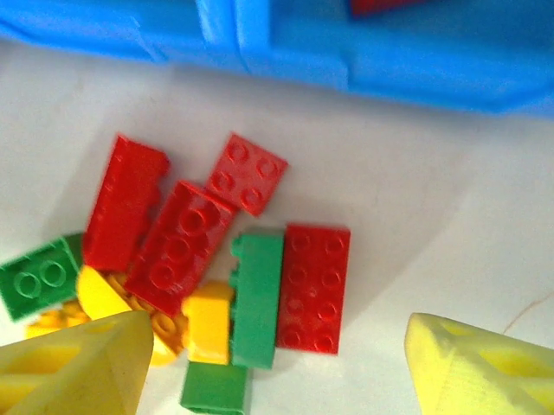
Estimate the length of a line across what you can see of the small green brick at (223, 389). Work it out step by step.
Real size ≈ 3.2 cm
Edges: (184, 386), (247, 392)
Size in the image = sqrt((247 - 184)^2 + (392 - 386)^2) = 63 px
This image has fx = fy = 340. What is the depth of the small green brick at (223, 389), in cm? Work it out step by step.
Distance from the camera = focal length * real size / size in the image = 340 * 3.2 / 63 = 17.3 cm
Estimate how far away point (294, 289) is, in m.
0.17
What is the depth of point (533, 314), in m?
0.18
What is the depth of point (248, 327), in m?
0.16
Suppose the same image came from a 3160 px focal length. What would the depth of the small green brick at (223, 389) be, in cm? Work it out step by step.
Distance from the camera = focal length * real size / size in the image = 3160 * 3.2 / 63 = 160.5 cm
